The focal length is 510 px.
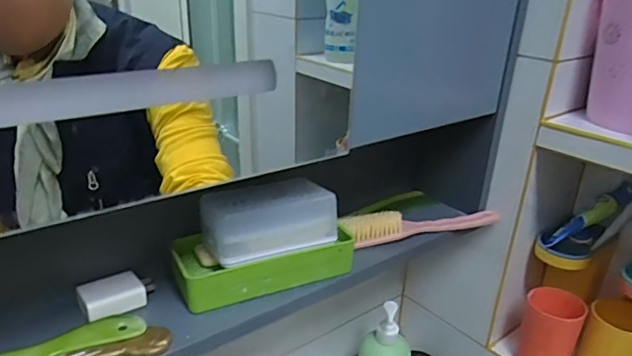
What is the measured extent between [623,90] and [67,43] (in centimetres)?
65.2

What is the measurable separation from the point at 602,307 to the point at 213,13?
1177 millimetres

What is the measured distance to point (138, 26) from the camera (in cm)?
69.1

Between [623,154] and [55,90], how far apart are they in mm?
522

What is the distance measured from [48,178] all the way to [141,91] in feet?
1.374

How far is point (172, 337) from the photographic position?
0.426 m

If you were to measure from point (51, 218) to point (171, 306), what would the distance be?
0.327 metres

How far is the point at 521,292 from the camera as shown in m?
0.690

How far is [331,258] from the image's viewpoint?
0.508 m

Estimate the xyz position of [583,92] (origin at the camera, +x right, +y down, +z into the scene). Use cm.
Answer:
(32.2, -10.3, 63.0)

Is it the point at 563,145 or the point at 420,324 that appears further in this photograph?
the point at 420,324

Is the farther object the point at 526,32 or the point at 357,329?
the point at 526,32

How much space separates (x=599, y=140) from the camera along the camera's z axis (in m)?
0.544

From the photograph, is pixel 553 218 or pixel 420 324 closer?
pixel 553 218

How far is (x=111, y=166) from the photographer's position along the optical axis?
692mm

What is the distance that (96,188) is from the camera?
2.269ft

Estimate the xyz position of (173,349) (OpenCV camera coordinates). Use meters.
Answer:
(-0.119, 0.143, 0.411)

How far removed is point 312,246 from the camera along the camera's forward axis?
494 mm

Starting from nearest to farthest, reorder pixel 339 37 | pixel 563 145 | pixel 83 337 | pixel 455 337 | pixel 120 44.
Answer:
pixel 83 337 → pixel 563 145 → pixel 120 44 → pixel 455 337 → pixel 339 37

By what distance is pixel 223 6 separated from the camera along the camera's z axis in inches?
53.74

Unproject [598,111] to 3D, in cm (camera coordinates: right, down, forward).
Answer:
(31.1, -7.2, 57.5)

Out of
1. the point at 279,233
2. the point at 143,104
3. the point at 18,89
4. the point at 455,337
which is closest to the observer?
the point at 18,89

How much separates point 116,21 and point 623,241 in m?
0.737
